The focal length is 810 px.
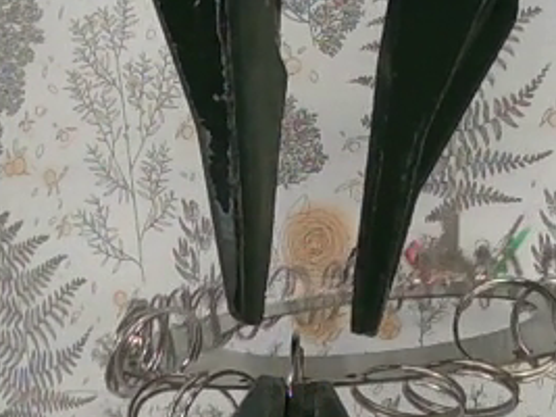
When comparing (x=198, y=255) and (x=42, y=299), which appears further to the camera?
(x=42, y=299)

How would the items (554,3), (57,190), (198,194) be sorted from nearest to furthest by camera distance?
(554,3) < (198,194) < (57,190)

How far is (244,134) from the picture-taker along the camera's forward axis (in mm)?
139

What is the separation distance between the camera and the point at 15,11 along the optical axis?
20.49 inches

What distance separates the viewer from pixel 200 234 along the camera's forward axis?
18.56 inches

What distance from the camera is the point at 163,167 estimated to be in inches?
18.96

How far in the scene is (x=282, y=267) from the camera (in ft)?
1.489

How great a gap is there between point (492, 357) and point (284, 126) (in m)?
0.169

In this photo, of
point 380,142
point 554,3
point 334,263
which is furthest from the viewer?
point 334,263

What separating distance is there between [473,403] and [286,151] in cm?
17.0

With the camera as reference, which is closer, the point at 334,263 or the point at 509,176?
the point at 509,176

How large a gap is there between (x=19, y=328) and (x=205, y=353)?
0.424 feet

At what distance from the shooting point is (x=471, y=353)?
416 mm

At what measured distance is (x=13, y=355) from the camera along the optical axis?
513mm

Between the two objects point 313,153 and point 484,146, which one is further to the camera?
point 313,153

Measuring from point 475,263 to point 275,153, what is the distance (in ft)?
0.904

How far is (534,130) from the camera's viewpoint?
1.351 feet

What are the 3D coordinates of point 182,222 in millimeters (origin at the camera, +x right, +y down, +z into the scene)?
(-56, 9, 476)

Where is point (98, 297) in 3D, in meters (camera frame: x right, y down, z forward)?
(-0.109, 0.054, 0.493)

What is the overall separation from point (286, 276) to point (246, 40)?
0.325 meters

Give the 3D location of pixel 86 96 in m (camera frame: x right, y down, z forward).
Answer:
(-0.115, -0.066, 0.501)

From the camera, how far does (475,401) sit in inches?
16.32

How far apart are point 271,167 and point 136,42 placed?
0.349 m
